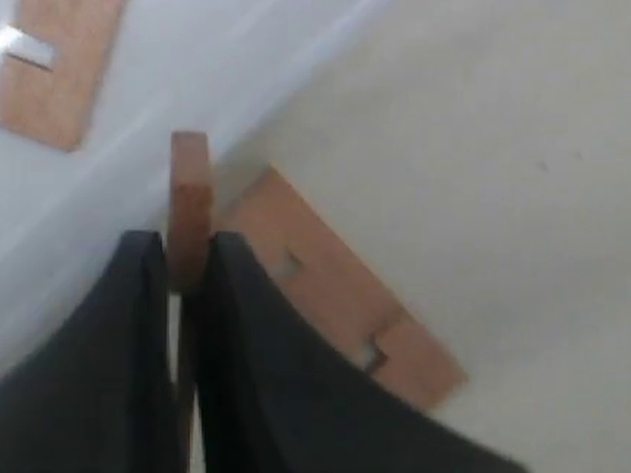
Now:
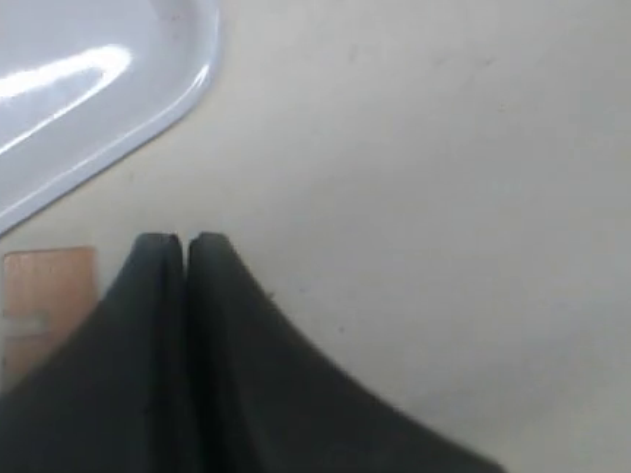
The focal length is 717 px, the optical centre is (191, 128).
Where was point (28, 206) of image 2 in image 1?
[256, 100]
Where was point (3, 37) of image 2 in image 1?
out of view
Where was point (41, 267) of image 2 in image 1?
[279, 161]
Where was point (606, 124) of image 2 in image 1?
out of view
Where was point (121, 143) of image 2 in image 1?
[348, 13]
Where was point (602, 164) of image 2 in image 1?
out of view
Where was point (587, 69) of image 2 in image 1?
out of view
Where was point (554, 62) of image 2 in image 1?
out of view
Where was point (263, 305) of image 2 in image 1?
on the gripper
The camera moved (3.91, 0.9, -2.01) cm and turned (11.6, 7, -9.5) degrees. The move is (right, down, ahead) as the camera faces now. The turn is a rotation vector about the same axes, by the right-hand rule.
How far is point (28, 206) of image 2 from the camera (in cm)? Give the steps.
Same point in image 1: (256, 100)
Lens distortion: small
Without the rotation = (256, 100) rotated by (-11.6, -7, 9.5) degrees = (160, 250)
Disparity in x = 160 - 28 = 132 px
Pixels from centre = 160 - 191 = -31 px
Depth = (focal length * move right - pixels from centre * move ahead) / disparity = (717 * 3.91 - (-31) * (-2.01)) / 132 = (2803.47 - 62.31) / 132 = 2741.16 / 132 = 20.8 cm
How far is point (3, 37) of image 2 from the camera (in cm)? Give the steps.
Same point in image 1: out of view, so can't triangulate
Depth ≈ 21.0 cm
